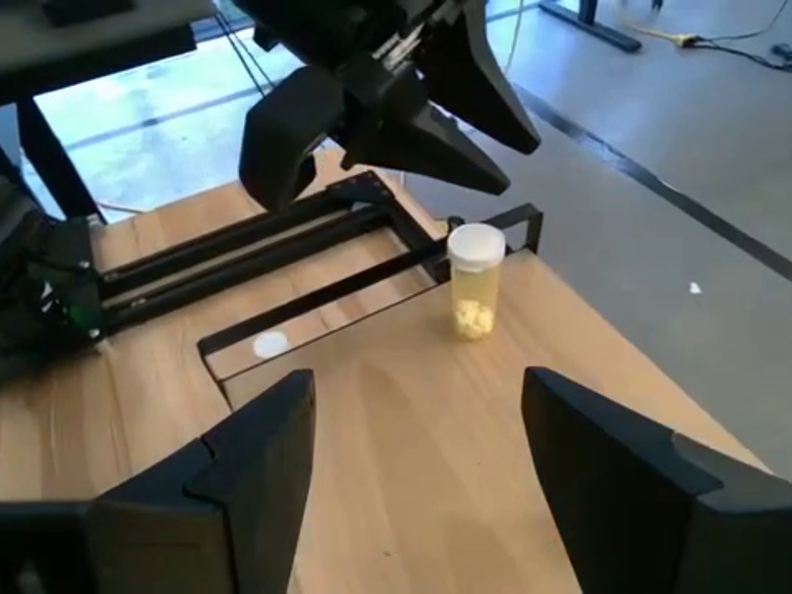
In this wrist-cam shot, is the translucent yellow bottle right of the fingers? Yes.
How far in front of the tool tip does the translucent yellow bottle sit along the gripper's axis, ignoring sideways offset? 160 mm.
